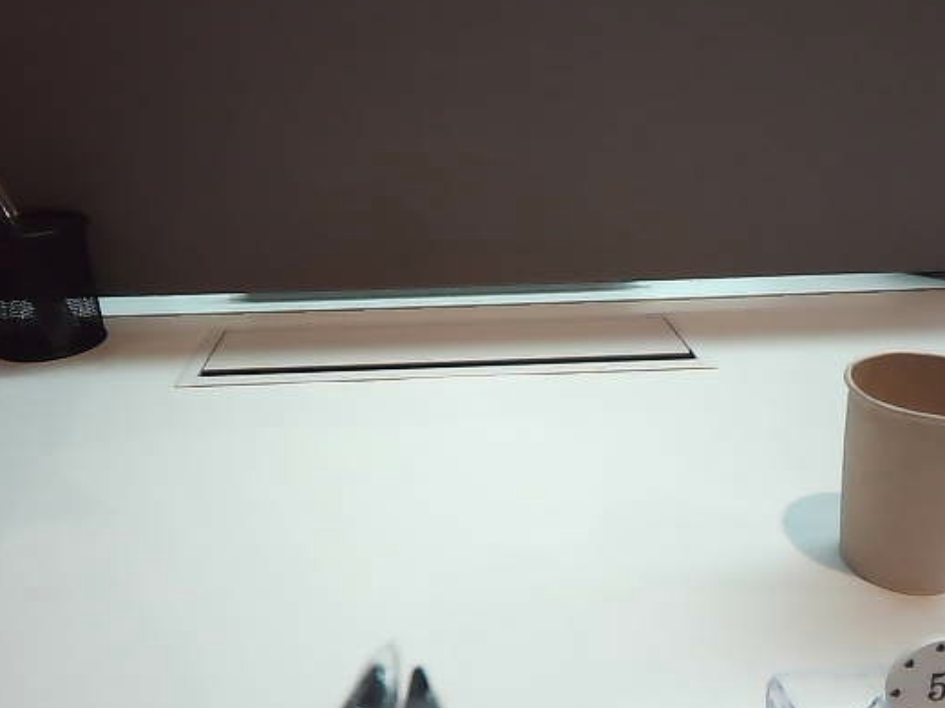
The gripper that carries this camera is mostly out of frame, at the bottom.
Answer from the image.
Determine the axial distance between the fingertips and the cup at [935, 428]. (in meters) 0.21 meters
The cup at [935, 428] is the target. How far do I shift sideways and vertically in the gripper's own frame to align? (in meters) 0.19 meters right / 0.10 meters down
